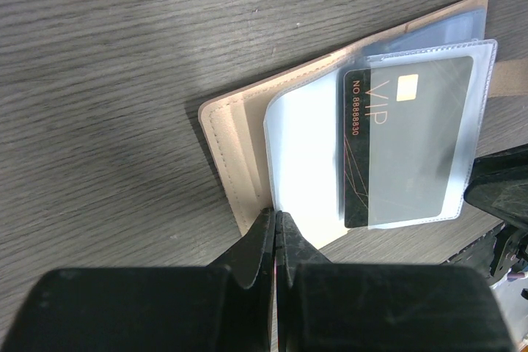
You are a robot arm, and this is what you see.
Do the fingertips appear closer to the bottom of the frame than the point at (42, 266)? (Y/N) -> N
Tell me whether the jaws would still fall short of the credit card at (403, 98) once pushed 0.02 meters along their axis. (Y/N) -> Y
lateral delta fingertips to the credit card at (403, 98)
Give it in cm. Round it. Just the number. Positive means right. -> +6
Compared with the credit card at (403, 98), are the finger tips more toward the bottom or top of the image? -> bottom
